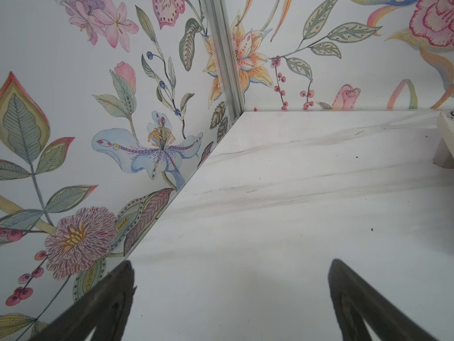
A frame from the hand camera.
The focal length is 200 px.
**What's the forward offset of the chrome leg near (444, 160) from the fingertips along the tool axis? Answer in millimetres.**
169 mm.

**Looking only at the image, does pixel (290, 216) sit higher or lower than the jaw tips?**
Higher.

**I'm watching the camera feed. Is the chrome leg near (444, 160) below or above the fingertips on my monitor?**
Above.

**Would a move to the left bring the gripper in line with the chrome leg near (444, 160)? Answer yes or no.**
No.

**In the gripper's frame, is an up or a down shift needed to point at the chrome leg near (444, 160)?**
Down.

